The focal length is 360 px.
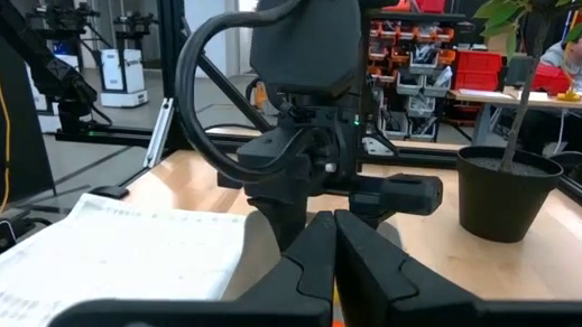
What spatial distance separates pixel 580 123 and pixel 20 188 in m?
3.416

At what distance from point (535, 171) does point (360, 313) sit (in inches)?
19.20

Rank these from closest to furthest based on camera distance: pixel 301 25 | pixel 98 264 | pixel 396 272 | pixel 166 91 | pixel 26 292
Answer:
pixel 396 272
pixel 301 25
pixel 26 292
pixel 98 264
pixel 166 91

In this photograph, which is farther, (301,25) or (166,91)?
(166,91)

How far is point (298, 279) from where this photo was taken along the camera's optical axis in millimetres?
63

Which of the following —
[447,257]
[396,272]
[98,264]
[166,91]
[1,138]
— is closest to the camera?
[396,272]

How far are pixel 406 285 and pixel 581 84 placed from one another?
2779 mm

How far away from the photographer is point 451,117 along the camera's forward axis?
327.8 centimetres

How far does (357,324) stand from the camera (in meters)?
0.076

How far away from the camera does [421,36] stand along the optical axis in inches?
76.12

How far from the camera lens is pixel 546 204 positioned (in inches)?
22.01

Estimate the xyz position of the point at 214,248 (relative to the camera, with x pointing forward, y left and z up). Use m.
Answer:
(0.396, 0.083, -0.092)

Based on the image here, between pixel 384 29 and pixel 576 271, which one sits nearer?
pixel 576 271

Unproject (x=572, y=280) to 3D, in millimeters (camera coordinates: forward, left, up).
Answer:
(376, -299, -124)

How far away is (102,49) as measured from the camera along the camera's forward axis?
3627mm

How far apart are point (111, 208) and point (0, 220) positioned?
112 mm

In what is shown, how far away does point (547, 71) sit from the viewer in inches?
82.73

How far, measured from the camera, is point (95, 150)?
3.003 m

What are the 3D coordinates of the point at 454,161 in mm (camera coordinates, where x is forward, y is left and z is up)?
(681, -311, 3)

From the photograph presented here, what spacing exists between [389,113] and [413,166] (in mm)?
1540

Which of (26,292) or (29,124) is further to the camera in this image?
(29,124)

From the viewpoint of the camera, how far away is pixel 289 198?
22.5 centimetres

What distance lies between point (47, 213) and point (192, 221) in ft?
6.228
